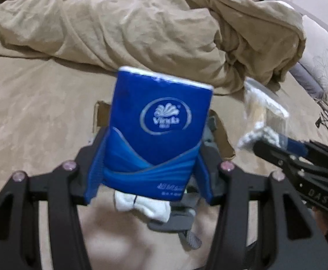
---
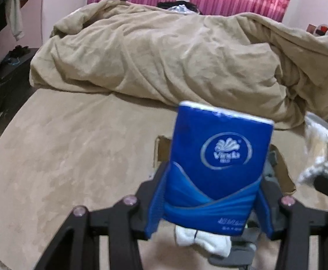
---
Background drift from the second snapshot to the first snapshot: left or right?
left
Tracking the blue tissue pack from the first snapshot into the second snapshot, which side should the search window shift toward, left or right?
right
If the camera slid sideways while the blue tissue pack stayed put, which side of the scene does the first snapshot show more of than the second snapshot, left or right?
right
